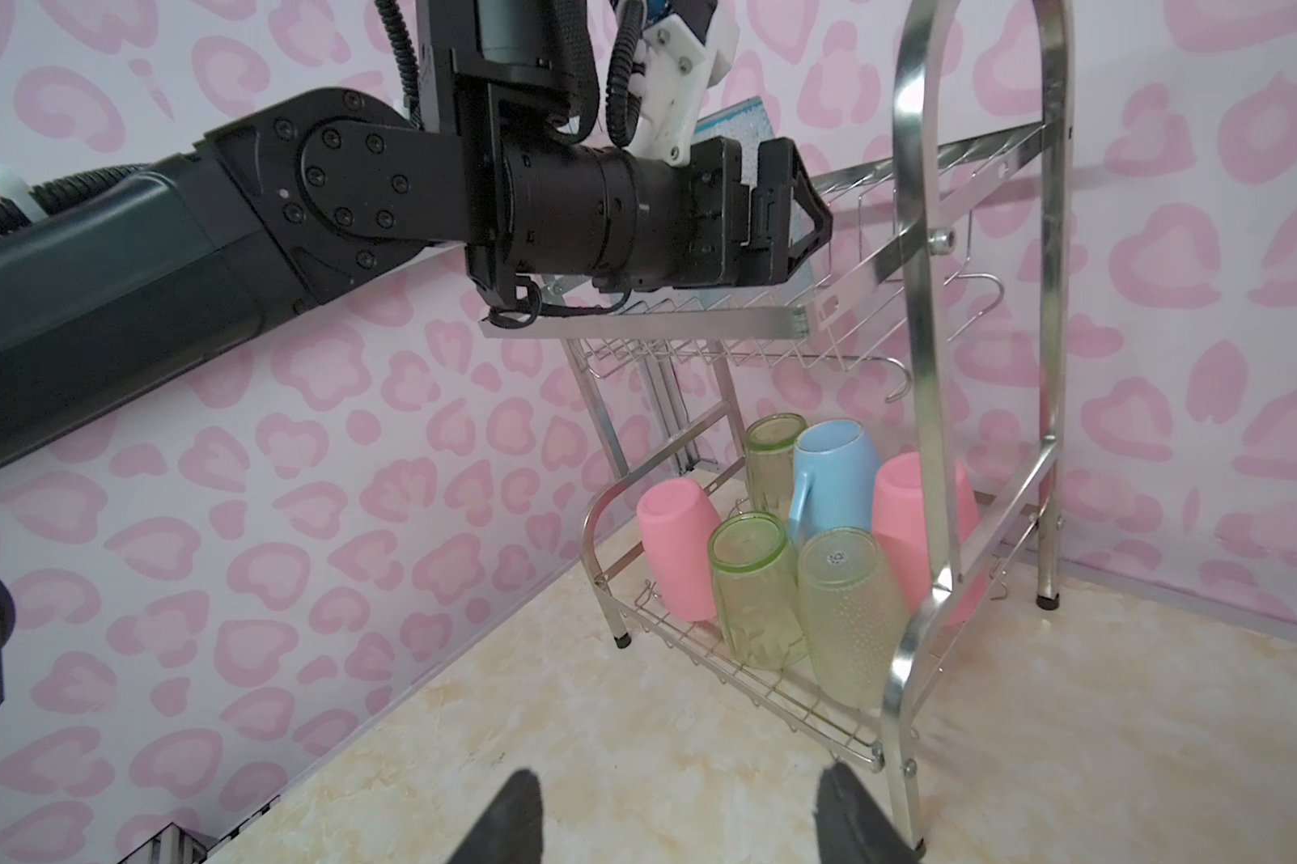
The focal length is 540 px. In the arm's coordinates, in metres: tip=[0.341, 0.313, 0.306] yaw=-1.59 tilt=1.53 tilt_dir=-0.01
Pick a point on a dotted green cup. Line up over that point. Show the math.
Dotted green cup: at (852, 615)
Spot straight below the gripper: below the picture
Offset right in the picture ≈ 0.066 m
Offset up in the picture ≈ 0.201 m
Picture right, in the arm's axes = (cos(yaw), sin(yaw)) = (cos(-1.59), sin(-1.59)) = (-0.019, -1.000)
Picture up, in the arm's axes = (-sin(yaw), cos(yaw)) = (1.000, -0.019)
Move = offset right * picture right + offset up * picture up = 0.066 * (-0.019, -1.000) + 0.201 * (1.000, -0.019) = (0.200, -0.070) m
Target = tip + move = (0.341, 0.313) + (0.200, -0.070) = (0.541, 0.243) m
Length of the move = sqrt(0.200^2 + (-0.070)^2) = 0.212 m
Lined up already (within 0.02 m)? 0.212 >= 0.02, so no
